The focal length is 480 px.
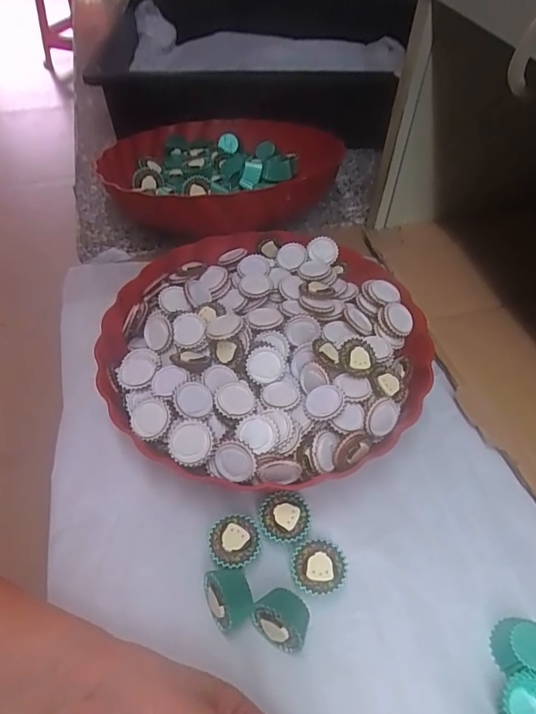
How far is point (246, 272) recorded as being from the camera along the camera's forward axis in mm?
412

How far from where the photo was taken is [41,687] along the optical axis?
0.232 metres

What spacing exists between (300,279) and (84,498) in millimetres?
233

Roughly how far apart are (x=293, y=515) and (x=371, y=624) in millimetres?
76

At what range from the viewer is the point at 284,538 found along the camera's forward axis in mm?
297

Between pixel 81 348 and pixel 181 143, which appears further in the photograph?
pixel 181 143

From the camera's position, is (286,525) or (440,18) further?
(440,18)

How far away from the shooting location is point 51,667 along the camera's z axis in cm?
23.6

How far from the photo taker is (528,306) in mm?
582

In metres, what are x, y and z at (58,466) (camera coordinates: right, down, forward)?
(-0.149, 0.078, 0.340)

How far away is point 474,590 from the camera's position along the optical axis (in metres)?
0.295

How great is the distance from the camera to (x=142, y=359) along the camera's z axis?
1.154ft

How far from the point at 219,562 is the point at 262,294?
0.679ft

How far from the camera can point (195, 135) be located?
56.7 cm

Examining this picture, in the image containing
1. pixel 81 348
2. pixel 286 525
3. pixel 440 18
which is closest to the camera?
pixel 286 525

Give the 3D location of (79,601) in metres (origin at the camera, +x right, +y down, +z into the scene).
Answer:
(-0.115, 0.149, 0.292)

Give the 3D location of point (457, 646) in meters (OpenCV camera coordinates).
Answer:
(0.109, 0.167, 0.276)

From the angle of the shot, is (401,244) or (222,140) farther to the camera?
(222,140)

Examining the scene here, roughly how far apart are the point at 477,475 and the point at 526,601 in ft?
0.263

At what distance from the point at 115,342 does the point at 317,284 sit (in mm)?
167

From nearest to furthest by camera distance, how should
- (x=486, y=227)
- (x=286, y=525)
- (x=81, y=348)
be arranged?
(x=286, y=525)
(x=81, y=348)
(x=486, y=227)

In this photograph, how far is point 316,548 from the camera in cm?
29.2

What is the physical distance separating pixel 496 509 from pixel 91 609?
0.874ft
